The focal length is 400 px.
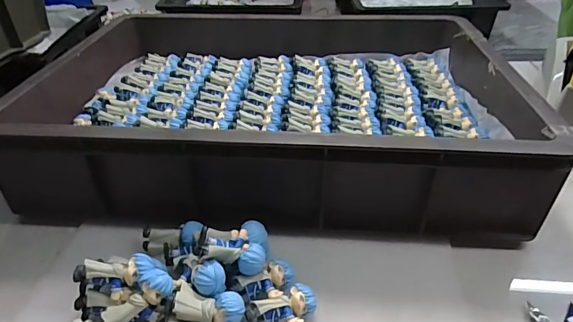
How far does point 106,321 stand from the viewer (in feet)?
1.01

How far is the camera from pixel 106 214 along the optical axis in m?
0.44

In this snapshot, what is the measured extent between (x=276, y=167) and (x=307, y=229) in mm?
81

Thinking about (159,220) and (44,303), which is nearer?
(44,303)

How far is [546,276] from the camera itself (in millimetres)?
404

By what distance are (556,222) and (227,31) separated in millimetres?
557

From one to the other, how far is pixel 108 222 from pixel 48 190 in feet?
0.23

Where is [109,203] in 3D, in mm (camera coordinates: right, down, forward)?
(-196, 47, 434)

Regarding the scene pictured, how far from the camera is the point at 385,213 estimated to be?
0.46 metres

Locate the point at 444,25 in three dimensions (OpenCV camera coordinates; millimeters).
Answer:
(256, -219, 651)

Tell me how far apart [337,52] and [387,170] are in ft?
1.04

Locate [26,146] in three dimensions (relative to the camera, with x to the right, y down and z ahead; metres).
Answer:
(-0.259, -0.014, 0.391)

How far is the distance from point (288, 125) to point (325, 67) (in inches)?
8.18

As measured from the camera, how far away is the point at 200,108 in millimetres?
542

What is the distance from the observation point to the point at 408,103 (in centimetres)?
55.9

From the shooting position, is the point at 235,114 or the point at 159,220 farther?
the point at 235,114

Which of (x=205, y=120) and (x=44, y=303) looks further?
(x=205, y=120)

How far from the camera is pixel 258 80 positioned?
617 millimetres

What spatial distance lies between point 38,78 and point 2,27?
0.355 ft

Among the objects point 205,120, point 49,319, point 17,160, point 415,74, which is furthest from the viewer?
point 415,74

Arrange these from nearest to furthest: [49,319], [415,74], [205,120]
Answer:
[49,319] → [205,120] → [415,74]

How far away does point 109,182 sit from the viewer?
420mm

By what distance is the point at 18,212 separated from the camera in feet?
1.48
